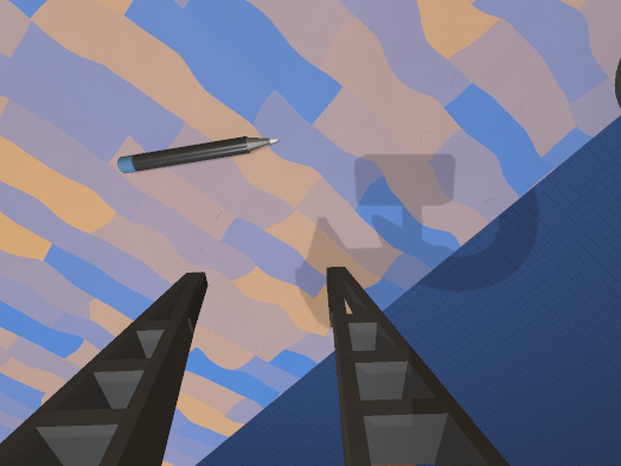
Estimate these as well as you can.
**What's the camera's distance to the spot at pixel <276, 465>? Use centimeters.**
204.0 cm

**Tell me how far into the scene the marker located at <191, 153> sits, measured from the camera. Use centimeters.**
28.2 cm

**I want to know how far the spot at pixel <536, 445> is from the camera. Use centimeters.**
197.1 cm

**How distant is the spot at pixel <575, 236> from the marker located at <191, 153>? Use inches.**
58.4 in

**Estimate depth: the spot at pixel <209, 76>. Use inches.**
10.5 in

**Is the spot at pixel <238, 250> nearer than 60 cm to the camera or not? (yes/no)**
yes

